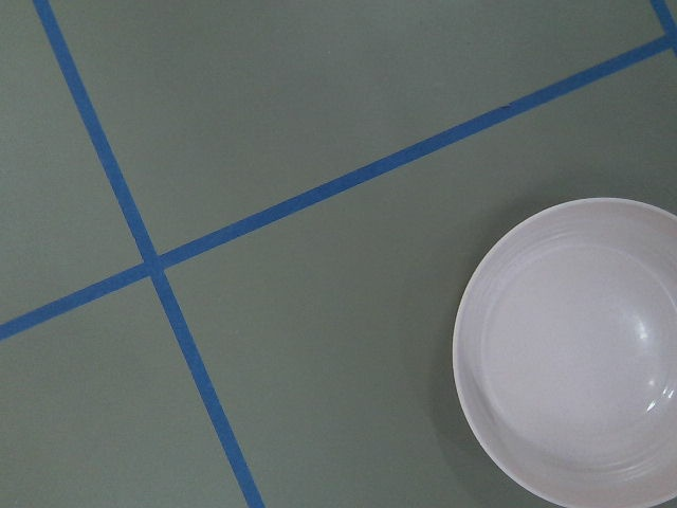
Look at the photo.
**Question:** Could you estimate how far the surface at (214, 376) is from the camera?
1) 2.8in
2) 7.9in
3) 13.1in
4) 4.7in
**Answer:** 3)

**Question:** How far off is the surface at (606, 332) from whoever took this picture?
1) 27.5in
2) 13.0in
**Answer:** 2)

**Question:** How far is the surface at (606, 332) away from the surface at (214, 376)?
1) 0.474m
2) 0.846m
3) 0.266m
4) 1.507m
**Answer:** 3)

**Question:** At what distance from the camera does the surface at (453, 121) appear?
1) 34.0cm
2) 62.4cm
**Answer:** 1)

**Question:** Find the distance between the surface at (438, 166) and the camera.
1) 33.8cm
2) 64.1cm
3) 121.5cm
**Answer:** 1)

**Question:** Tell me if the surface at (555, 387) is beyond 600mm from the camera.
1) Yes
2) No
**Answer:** 2)

